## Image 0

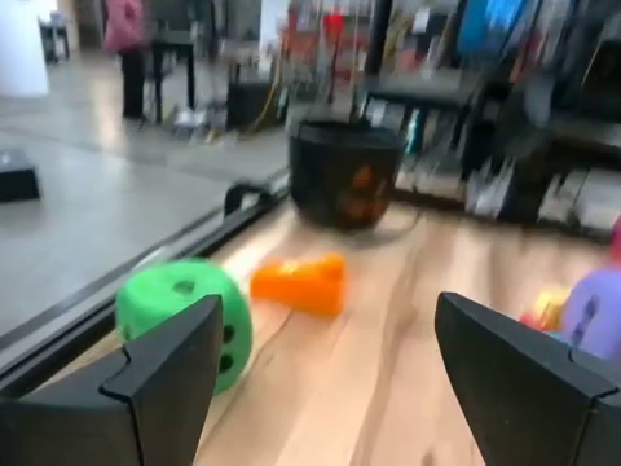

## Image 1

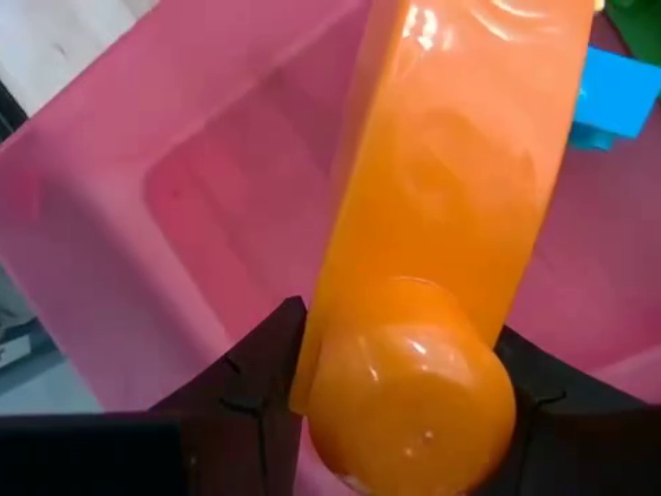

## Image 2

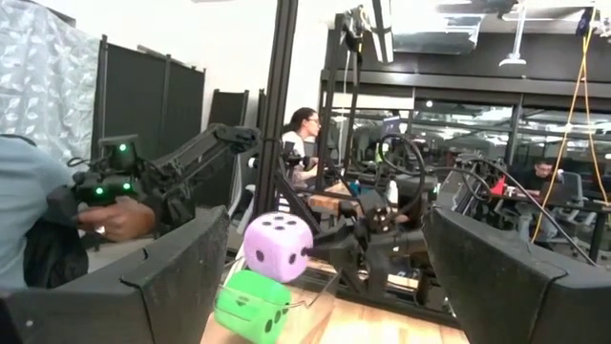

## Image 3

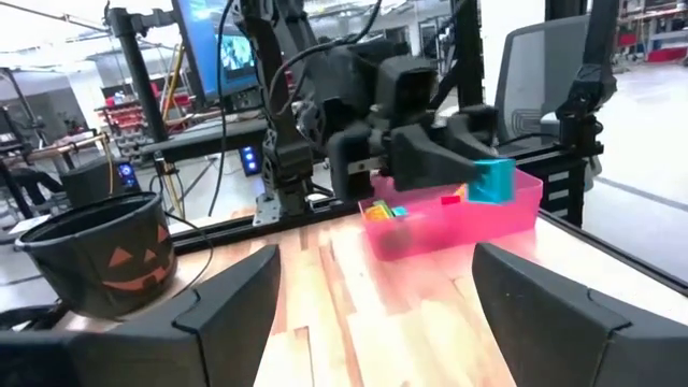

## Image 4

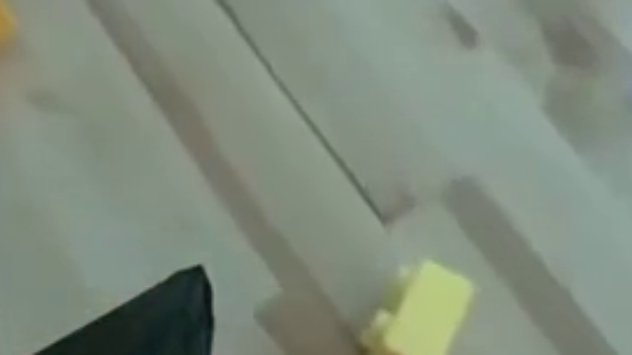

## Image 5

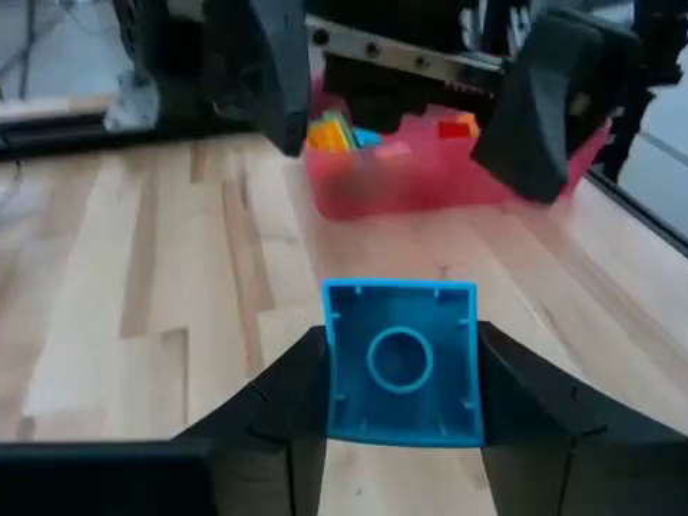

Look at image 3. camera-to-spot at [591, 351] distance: 6.2 cm
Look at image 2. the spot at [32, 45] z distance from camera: 195.1 cm
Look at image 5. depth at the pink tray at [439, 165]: 36.2 cm
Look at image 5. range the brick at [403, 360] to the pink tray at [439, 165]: 29.7 cm
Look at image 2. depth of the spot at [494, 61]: 364.8 cm
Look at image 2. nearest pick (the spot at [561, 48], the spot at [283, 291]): the spot at [283, 291]
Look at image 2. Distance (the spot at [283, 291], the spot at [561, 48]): 439.3 cm
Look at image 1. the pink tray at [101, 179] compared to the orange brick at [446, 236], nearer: the orange brick
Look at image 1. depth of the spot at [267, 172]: 18.7 cm
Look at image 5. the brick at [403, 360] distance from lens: 8.7 cm
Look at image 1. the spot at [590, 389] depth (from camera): 6.2 cm
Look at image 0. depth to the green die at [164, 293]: 28.4 cm
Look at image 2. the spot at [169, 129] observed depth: 305.3 cm
